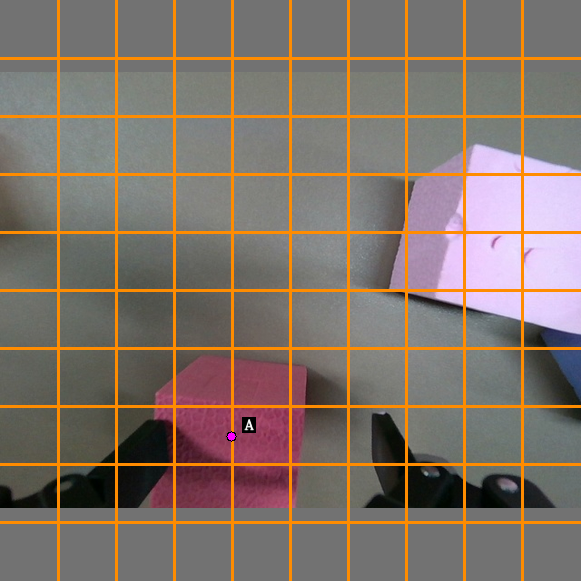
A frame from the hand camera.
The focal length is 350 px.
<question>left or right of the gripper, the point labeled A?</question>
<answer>left</answer>
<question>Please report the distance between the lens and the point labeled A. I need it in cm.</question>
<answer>13.6</answer>
